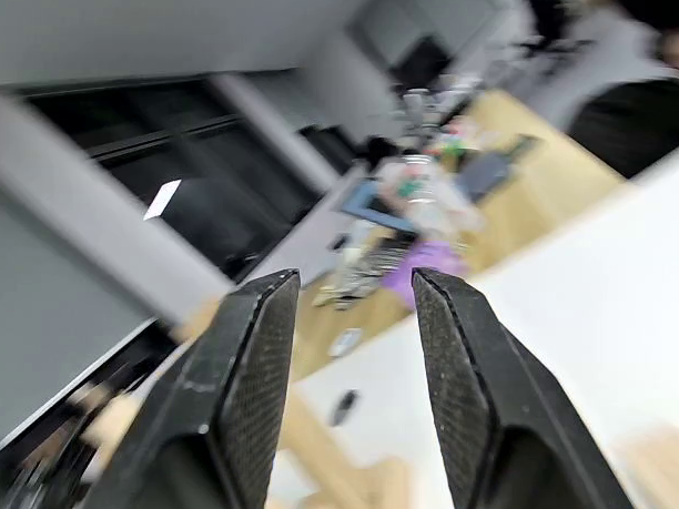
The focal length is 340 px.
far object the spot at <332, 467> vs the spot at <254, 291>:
The spot at <332, 467>
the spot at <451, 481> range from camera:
6.7 cm
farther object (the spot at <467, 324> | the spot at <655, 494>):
The spot at <655, 494>
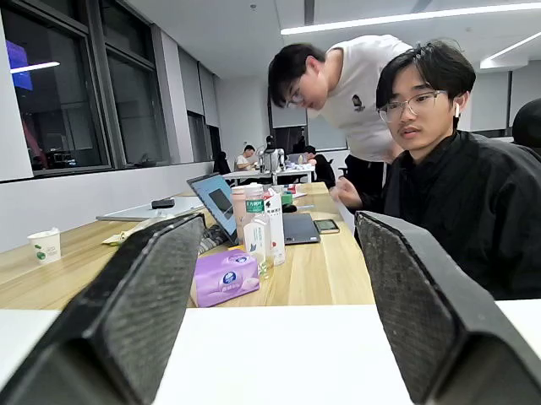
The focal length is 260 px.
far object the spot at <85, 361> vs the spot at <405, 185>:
The spot at <405, 185>
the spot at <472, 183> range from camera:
59.7 cm
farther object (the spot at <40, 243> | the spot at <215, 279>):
The spot at <40, 243>
